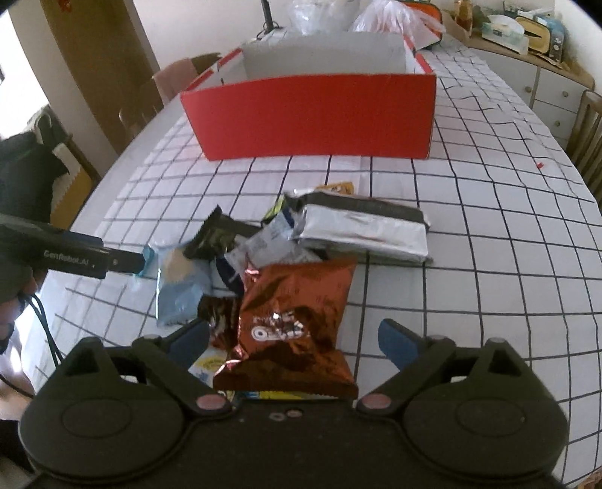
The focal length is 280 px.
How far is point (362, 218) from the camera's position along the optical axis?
204mm

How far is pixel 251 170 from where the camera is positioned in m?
0.32

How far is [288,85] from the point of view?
0.23 metres

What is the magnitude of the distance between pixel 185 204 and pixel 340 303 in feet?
0.80

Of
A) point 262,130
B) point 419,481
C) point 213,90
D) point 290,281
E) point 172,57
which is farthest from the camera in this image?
point 172,57

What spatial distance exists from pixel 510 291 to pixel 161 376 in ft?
0.81

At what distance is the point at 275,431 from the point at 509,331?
0.681 ft

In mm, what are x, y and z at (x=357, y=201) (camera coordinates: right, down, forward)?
(47, -42, 211)

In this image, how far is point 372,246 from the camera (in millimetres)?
197

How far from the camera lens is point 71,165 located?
52.74 inches

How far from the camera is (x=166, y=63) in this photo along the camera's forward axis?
100.8 centimetres

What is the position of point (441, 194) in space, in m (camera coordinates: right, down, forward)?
(0.147, -0.063, 0.252)

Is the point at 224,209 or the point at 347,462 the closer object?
the point at 347,462

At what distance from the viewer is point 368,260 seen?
225mm

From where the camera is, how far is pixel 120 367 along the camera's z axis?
71mm

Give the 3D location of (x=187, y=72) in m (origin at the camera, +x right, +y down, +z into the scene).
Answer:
(-0.372, -0.628, 0.755)

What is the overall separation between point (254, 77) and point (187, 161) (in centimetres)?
20.4

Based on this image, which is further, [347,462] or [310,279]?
[310,279]

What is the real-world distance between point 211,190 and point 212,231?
0.10 metres

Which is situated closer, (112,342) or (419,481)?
(419,481)

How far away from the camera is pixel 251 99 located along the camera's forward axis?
257 millimetres

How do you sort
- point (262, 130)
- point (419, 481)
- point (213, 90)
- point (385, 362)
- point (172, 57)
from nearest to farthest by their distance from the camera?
1. point (419, 481)
2. point (385, 362)
3. point (213, 90)
4. point (262, 130)
5. point (172, 57)

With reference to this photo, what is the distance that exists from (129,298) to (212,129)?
0.699 feet
